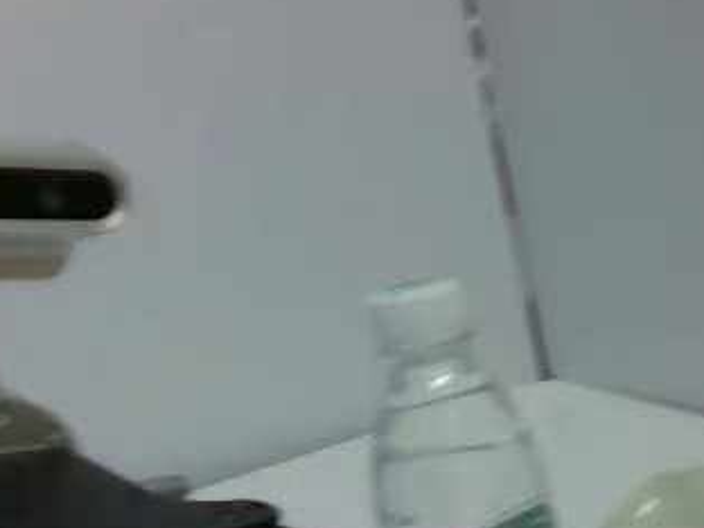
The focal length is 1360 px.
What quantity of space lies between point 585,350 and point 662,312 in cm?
10.4

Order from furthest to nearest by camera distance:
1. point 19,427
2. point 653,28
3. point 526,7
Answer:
1. point 526,7
2. point 653,28
3. point 19,427

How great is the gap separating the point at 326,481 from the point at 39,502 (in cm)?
48.7

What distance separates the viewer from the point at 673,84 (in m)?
0.79

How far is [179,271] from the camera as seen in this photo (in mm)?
915

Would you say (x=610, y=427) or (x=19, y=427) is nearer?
(x=19, y=427)

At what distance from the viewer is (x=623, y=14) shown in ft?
2.66

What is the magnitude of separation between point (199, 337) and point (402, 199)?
0.17 meters

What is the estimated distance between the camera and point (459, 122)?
0.97m

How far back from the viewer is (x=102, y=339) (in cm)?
90.3

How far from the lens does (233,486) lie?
2.977 feet

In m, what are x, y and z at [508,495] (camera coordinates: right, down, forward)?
(0.051, 0.075, 0.437)

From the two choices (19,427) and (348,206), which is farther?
(348,206)

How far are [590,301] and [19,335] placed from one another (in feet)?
1.24

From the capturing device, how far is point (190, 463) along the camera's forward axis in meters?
0.93

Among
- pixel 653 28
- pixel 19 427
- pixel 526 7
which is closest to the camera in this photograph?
pixel 19 427

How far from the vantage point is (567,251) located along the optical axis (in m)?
0.94

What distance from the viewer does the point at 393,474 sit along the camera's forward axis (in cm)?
44.0

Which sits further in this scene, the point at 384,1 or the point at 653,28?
the point at 384,1

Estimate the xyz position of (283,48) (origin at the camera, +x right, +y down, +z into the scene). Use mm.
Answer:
(-46, -143, 926)

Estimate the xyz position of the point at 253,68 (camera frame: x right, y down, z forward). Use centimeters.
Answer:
(-6.5, -12.9, 92.1)

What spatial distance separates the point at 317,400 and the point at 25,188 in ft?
1.79

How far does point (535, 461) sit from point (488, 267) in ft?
1.78
